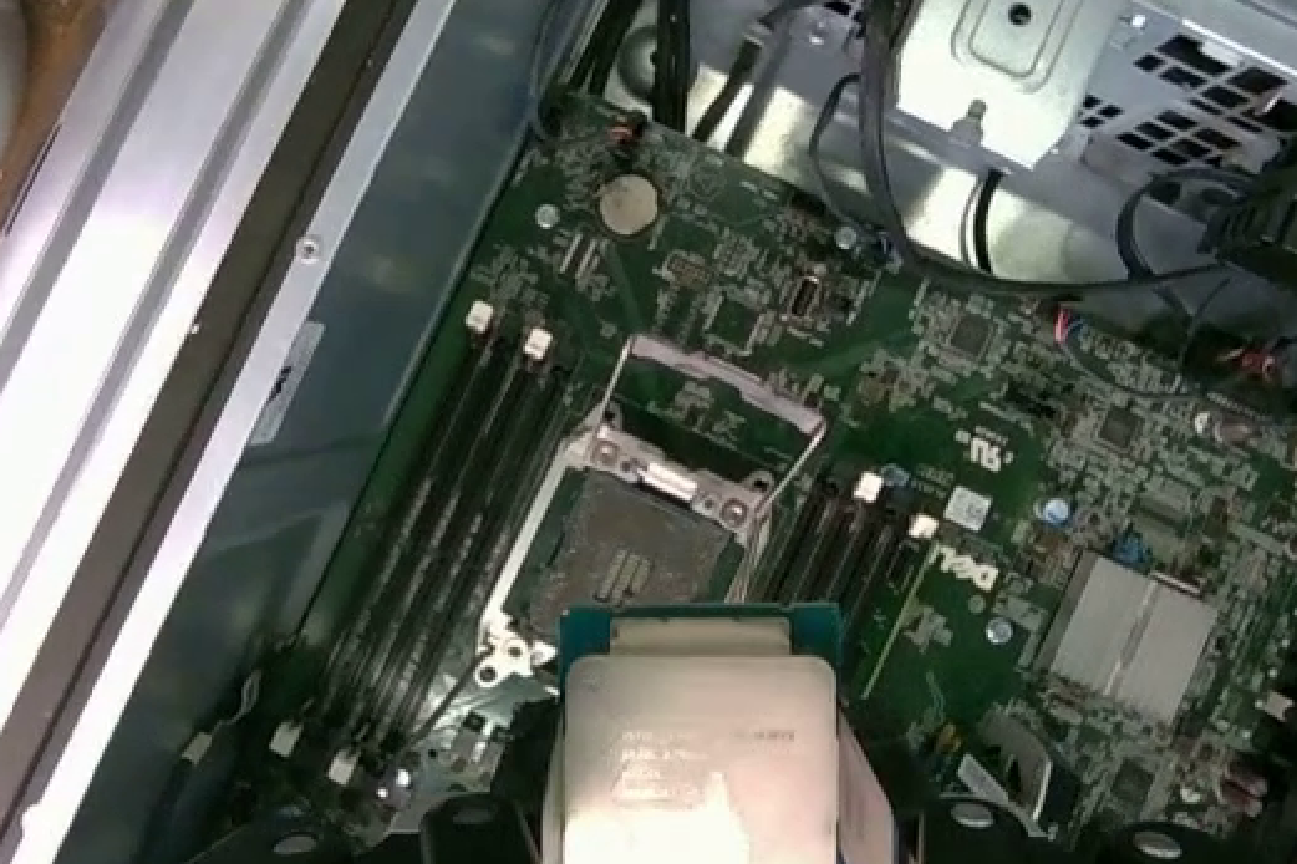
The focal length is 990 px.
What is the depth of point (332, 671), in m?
0.323
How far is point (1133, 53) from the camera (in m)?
0.279
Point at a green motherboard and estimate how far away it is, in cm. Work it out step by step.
Location: (1016, 588)
Opposite edges: (406, 398), (1230, 758)
Size in the image = √((1230 - 406)² + (758 - 398)²) = 899 px
Real size ≈ 29.8 cm
Depth = focal length × real size / size in the image = 990 × 29.8 / 899 = 32.8 cm
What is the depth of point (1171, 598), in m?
0.318
